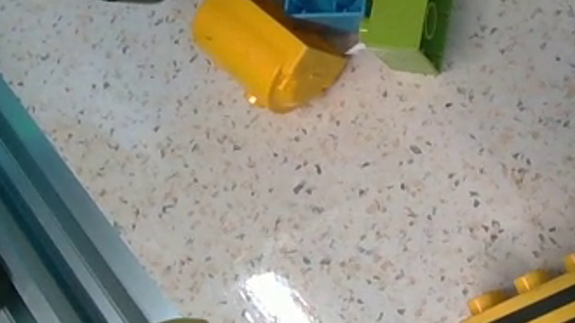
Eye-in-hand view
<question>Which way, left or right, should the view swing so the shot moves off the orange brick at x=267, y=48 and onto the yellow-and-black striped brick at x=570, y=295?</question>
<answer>right</answer>
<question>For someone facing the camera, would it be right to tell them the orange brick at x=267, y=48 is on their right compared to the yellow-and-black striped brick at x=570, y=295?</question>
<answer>yes</answer>
